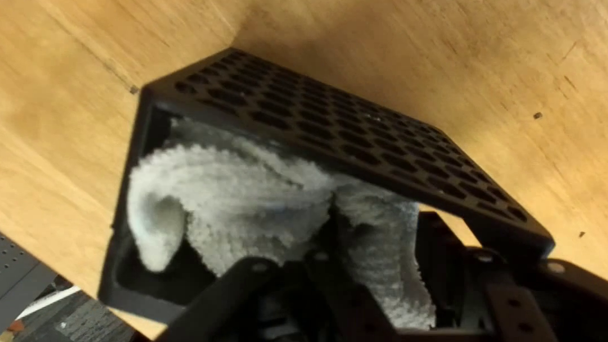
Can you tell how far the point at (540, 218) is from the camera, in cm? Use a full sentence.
The z-distance from the camera to the point at (540, 218) is 27.3 centimeters.

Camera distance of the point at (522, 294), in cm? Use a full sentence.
The point at (522, 294) lies at roughly 9.9 centimeters from the camera.

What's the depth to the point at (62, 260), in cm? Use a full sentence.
Seen from the camera, the point at (62, 260) lies at a depth of 29.7 centimeters.

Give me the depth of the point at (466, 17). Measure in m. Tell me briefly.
The point at (466, 17) sits 0.229 meters from the camera.

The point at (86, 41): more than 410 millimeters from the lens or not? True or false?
False.

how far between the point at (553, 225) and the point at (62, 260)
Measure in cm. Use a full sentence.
The vector from the point at (553, 225) to the point at (62, 260) has a length of 34.3 centimeters.

